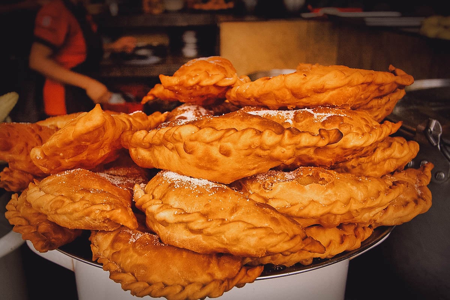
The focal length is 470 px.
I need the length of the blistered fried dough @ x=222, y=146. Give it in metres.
0.204 metres.

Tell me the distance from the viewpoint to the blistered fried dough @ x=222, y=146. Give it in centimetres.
43.7 centimetres.

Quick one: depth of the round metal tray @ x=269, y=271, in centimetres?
45.2 centimetres.

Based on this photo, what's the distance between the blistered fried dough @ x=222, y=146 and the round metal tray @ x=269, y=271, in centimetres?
12.8 centimetres.

